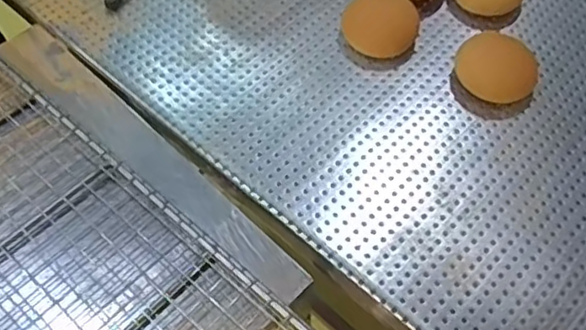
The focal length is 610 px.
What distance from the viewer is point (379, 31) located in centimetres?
78.4

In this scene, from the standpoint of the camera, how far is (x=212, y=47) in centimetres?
80.5

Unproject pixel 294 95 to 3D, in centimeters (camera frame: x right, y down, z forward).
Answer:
(0.2, -8.5, 75.7)

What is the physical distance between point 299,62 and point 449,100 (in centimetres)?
19.5

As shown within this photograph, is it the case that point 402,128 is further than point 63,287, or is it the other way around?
point 402,128

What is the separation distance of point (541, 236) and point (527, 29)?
1.064 ft

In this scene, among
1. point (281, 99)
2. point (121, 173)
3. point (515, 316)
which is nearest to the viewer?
point (515, 316)

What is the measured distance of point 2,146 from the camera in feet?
2.325

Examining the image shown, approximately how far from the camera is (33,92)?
0.749 m

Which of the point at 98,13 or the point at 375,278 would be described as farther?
the point at 98,13

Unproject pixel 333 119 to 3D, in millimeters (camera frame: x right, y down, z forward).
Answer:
(49, -53, 734)

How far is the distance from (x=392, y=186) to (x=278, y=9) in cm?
31.6

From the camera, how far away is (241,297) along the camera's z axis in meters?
0.601

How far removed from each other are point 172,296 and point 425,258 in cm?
25.9

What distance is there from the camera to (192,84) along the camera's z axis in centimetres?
76.5

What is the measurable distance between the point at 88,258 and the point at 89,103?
204 mm

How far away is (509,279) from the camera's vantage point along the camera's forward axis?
0.616 m

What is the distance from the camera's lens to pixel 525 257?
0.632m

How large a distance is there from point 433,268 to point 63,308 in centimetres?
37.2

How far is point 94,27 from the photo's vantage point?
2.677 feet

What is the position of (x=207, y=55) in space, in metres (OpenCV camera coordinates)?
(-0.108, -0.139, 0.798)

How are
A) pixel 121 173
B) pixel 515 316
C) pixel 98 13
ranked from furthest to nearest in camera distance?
pixel 98 13
pixel 121 173
pixel 515 316

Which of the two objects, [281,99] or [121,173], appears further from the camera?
[281,99]
